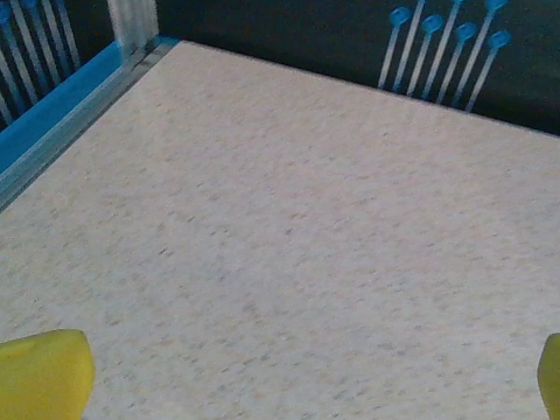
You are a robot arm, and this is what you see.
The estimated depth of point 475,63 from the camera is 49.9cm.
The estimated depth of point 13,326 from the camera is 31.4cm.
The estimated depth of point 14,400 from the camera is 7.5cm.
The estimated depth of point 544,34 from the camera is 45.4cm.
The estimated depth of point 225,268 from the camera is 35.5cm.
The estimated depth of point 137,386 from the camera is 29.2cm.
